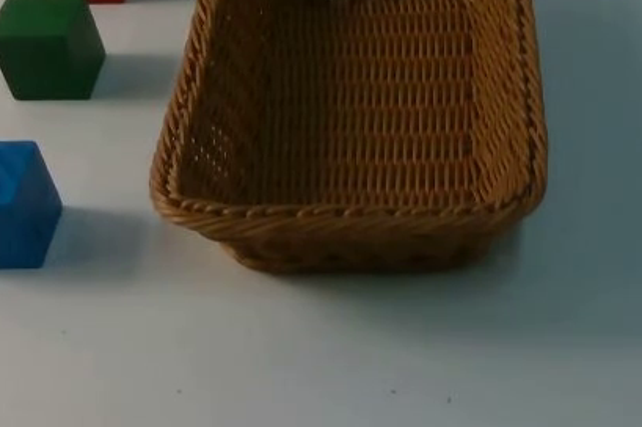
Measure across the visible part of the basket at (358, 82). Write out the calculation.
True size: about 20.1 cm
Opposite edges: (173, 89), (541, 82)
Size in pixels = sqrt((541 - 173)^2 + (89 - 82)^2) = 368 px
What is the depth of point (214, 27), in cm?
56.1
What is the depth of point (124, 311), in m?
0.509
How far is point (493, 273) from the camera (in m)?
0.516
